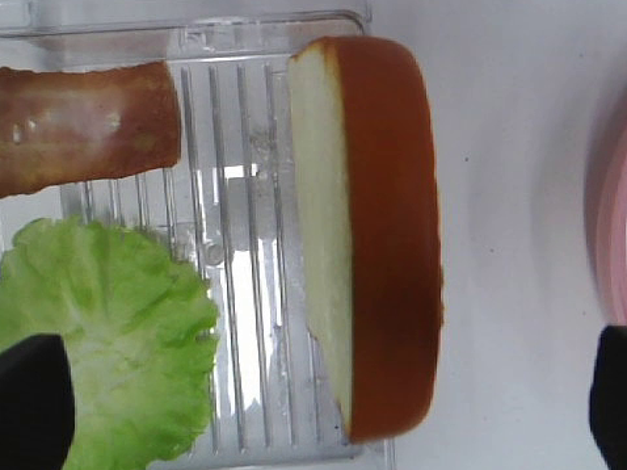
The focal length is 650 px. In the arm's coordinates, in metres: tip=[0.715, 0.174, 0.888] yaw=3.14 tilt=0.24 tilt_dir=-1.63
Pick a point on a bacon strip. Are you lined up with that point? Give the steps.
Bacon strip: at (0, 133)
Spot straight below the gripper: (329, 349)
Offset right in the picture ~ -0.108 m
Offset up in the picture ~ 0.041 m
Picture right, in the arm's axes = (cos(yaw), sin(yaw)) = (cos(3.14), sin(3.14)) = (-1.000, 0.002)
Picture up, in the arm's axes = (-sin(yaw), cos(yaw)) = (-0.002, -1.000)
Move = offset right * picture right + offset up * picture up = -0.108 * (-1.000, 0.002) + 0.041 * (-0.002, -1.000) = (0.108, -0.041) m
Goal = tip + move = (0.715, 0.174) + (0.108, -0.041) = (0.823, 0.133) m
Length of the move = sqrt(0.108**2 + (-0.041)**2) = 0.116 m
Lined up (within 0.02 m)? 0.116 >= 0.02, so no
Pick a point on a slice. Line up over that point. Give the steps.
Slice: at (358, 100)
Spot straight below the gripper: (329, 349)
Offset right in the picture ~ 0.006 m
Offset up in the picture ~ 0.051 m
Picture right, in the arm's axes = (cos(yaw), sin(yaw)) = (cos(3.14), sin(3.14)) = (-1.000, 0.002)
Picture up, in the arm's axes = (-sin(yaw), cos(yaw)) = (-0.002, -1.000)
Move = offset right * picture right + offset up * picture up = 0.006 * (-1.000, 0.002) + 0.051 * (-0.002, -1.000) = (-0.006, -0.051) m
Goal = tip + move = (0.715, 0.174) + (-0.006, -0.051) = (0.709, 0.123) m
Length of the move = sqrt((-0.006)**2 + (-0.051)**2) = 0.051 m
Already lined up (within 0.02 m)? 0.051 >= 0.02, so no
